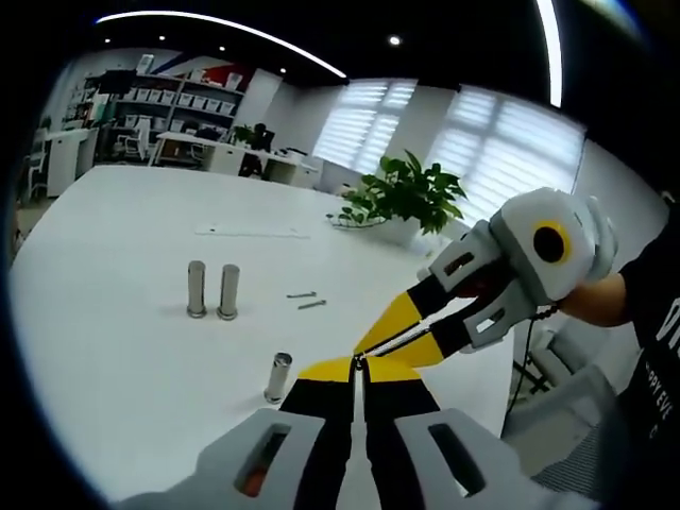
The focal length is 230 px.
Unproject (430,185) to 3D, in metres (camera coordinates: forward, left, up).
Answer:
(0.820, -0.308, 0.289)

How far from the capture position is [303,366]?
22.2 cm

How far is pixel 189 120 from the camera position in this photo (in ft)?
10.241

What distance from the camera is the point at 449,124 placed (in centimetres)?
233.3

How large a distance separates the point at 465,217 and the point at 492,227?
2478 mm

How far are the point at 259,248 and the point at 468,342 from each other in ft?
1.297

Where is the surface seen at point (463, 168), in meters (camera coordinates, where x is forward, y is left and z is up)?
(2.258, -1.298, 1.055)

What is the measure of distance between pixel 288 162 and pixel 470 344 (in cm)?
353.7

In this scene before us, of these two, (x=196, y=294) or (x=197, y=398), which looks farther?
(x=196, y=294)

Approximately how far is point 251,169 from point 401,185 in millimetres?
3460

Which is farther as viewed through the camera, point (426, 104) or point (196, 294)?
point (426, 104)

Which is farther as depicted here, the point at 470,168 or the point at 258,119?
the point at 258,119

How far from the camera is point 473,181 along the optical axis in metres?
2.194

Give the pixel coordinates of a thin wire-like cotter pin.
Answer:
(360, 362)

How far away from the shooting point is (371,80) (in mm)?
3302

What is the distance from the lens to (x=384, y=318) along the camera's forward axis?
129 mm

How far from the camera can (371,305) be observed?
0.397 m

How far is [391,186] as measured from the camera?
2.577 feet
